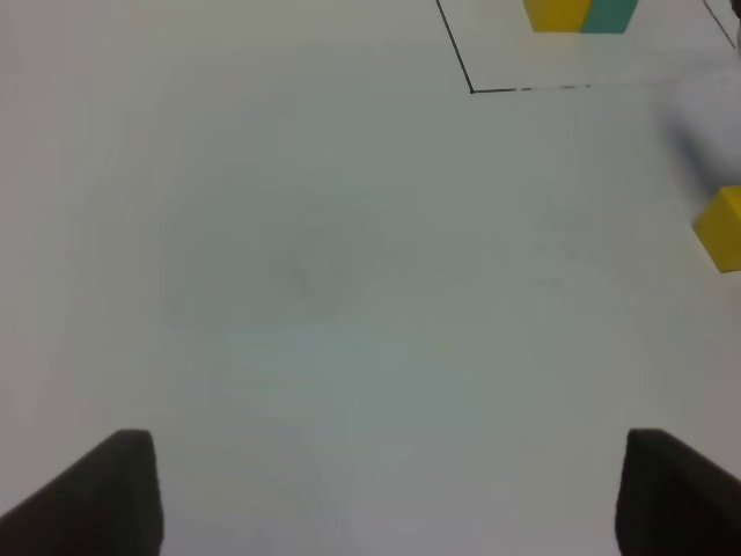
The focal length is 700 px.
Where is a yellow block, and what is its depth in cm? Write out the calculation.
Position in the image: (719, 225)
Endpoints: (717, 195), (717, 266)
Size in pixels = 266 - 195 = 71 px
Real size ≈ 4.5 cm
Distance = focal length * real size / size in pixels = 700 * 4.5 / 71 = 44.4 cm
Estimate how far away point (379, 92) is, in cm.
50.0
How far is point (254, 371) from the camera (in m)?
0.37
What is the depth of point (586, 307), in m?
0.42
